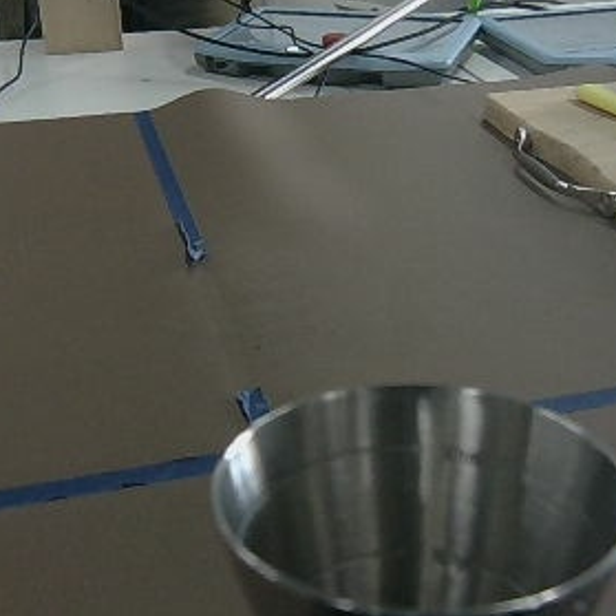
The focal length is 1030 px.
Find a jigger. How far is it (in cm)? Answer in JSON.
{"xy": [427, 537], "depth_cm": 20.4}
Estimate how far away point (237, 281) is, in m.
0.463
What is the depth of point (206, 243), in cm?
49.9
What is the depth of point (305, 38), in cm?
116.6
